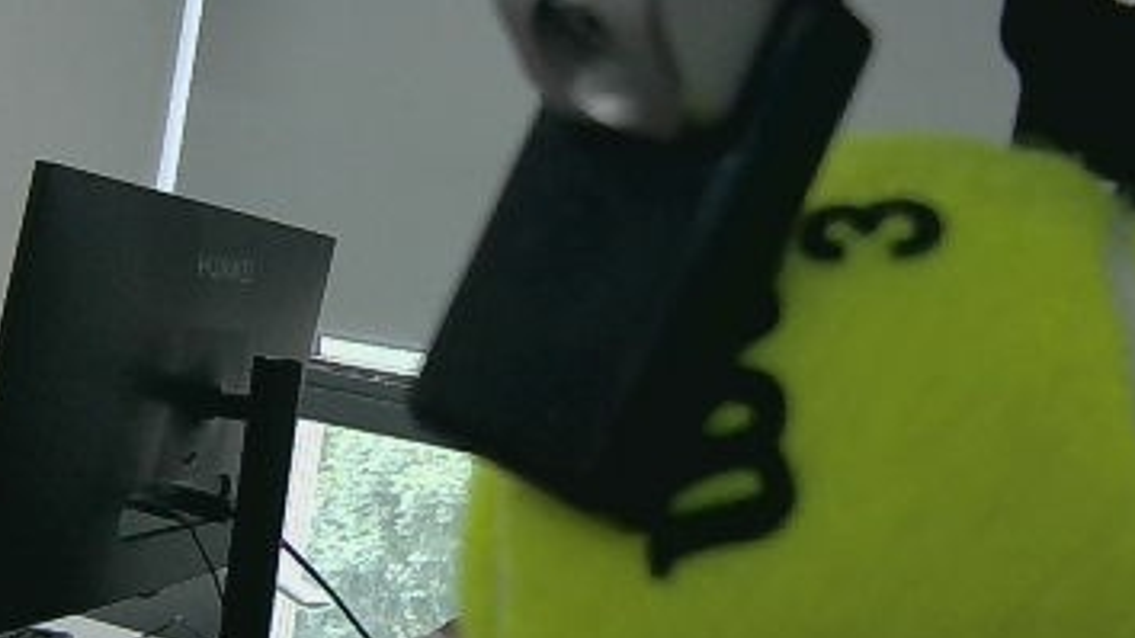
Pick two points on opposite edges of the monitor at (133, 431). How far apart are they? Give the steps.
Physical size ≈ 31.9 cm
Edge pixels: (104, 613), (172, 196)
Size in pixels = √((172 - 104)² + (613 - 196)²) = 423 px
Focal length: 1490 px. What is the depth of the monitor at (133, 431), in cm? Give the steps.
Depth = focal length × physical size / size in pixels = 1490 × 31.9 / 423 = 112.4 cm
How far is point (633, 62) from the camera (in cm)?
9.3
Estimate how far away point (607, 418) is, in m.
0.097
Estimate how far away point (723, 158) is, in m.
0.096
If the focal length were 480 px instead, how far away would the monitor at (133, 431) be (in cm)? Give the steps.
Depth = focal length × physical size / size in pixels = 480 × 31.9 / 423 = 36.2 cm
